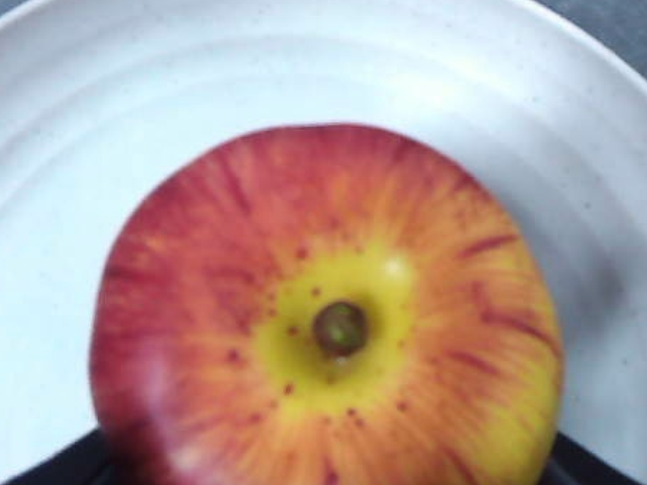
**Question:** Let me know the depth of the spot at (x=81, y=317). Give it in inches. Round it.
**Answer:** 6 in

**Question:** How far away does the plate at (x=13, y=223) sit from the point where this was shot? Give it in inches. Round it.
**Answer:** 6 in

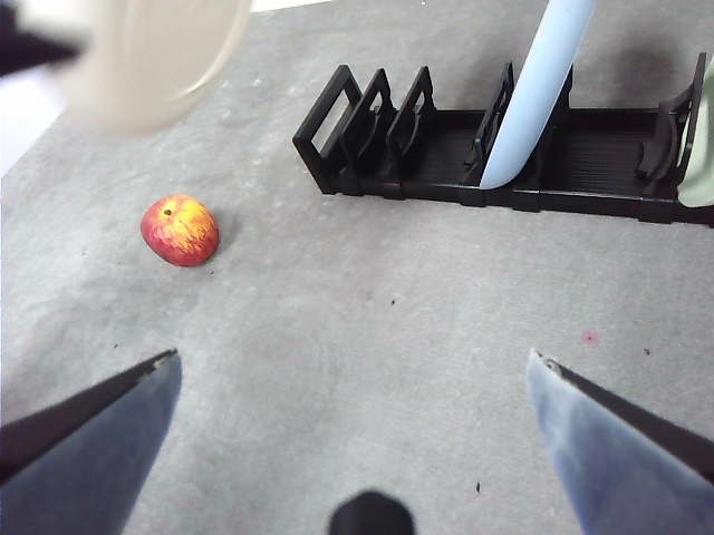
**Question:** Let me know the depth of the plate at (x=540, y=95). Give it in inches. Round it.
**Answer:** 13 in

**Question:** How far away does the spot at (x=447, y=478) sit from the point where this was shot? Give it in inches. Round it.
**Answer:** 14 in

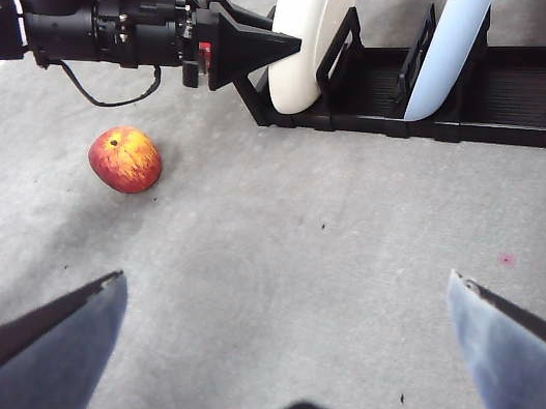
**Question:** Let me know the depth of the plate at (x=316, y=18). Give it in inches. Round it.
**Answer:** 15 in

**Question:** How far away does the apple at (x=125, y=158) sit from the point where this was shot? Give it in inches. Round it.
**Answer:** 20 in

